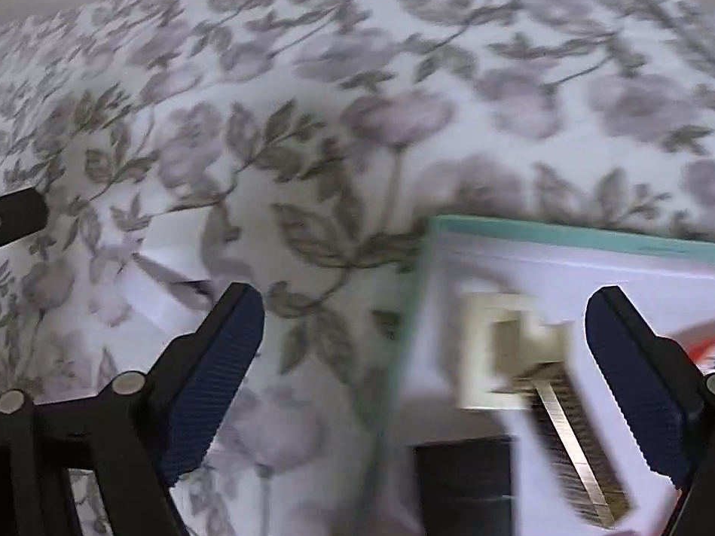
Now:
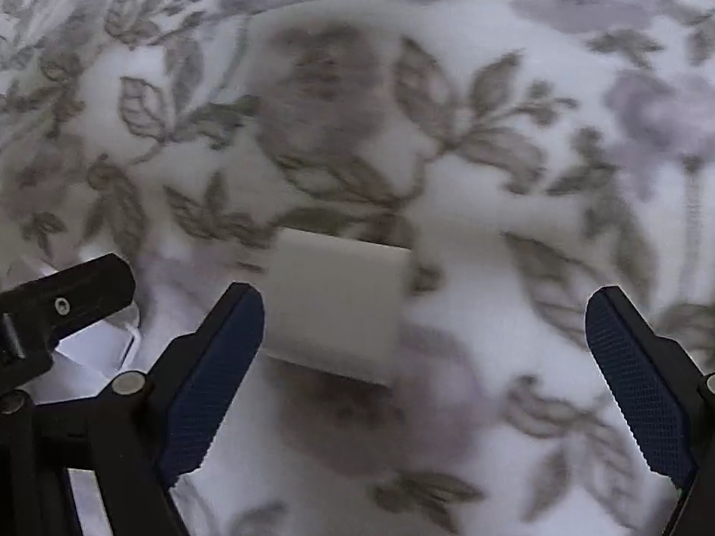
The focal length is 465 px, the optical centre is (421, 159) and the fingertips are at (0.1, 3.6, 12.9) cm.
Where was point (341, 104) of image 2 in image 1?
[199, 148]
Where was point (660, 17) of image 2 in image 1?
[401, 54]
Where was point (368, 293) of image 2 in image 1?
[192, 237]
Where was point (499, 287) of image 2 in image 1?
[269, 233]
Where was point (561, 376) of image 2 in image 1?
[302, 281]
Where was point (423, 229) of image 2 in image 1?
[233, 208]
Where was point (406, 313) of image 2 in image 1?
[221, 252]
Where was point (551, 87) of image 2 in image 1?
[311, 117]
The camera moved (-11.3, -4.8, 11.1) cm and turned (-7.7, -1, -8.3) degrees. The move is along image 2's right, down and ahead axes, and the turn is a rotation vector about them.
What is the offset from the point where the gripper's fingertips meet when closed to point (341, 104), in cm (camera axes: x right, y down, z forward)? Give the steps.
In image 1: (199, 148)
Lens distortion: too large to triangulate
Depth by eye ≈ 18.8 cm
Right of the camera = (x - centre x) × depth / focal length = (341 - 421) × 18.8 / 465 = -3.2 cm
Down from the camera = (y - centre y) × depth / focal length = (104 - 159) × 18.8 / 465 = -2.2 cm
From the fingertips = (right, down, depth) - fingertips = (-3.2, -2.2, 18.8) - (0.1, 3.6, 12.9) = (-3.3, -5.8, 5.9) cm
Between the fingers? no
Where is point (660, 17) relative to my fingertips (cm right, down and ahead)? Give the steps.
In image 1: (401, 54)
Lens distortion: too large to triangulate
Depth by eye ≈ 19.9 cm
Right of the camera ≈ 11.8 cm
Down from the camera ≈ -7.0 cm
From the fingertips = (right, down, depth) - fingertips = (11.8, -7.0, 19.9) - (0.1, 3.6, 12.9) = (11.7, -10.6, 7.0) cm
Between the fingers? no
